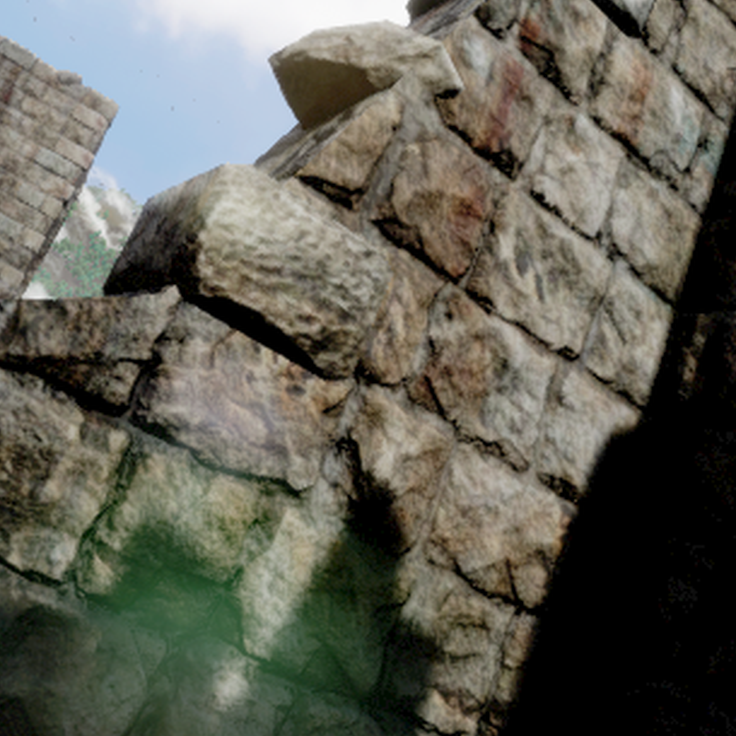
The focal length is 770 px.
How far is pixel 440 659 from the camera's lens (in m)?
2.80

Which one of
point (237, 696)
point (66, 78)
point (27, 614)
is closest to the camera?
point (27, 614)

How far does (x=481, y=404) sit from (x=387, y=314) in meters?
0.52

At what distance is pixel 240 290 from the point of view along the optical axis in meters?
2.27

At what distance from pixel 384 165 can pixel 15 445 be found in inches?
59.1

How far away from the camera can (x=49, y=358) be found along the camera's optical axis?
196 centimetres

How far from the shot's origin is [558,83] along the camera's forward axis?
123 inches

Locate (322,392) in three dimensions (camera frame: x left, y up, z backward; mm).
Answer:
(152, -73, -2494)

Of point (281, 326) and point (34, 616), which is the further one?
point (281, 326)

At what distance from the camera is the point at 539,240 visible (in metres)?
3.07

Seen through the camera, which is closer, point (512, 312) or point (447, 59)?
point (447, 59)

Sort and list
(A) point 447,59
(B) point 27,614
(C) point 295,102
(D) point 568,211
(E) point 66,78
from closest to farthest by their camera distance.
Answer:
(B) point 27,614, (A) point 447,59, (C) point 295,102, (D) point 568,211, (E) point 66,78

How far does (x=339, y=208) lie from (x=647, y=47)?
1807 millimetres

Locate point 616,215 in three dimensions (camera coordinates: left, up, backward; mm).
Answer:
(-995, 634, -3341)

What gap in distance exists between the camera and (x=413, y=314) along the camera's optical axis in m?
2.71

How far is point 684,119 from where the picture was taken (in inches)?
142

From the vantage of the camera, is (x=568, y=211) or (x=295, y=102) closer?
(x=295, y=102)

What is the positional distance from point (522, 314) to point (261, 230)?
45.6 inches

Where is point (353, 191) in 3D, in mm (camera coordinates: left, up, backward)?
(51, 588, -2553)

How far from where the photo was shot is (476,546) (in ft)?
9.50

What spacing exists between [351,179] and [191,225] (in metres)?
0.60

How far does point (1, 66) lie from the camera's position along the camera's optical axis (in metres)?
14.5

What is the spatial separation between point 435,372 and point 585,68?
1456 millimetres
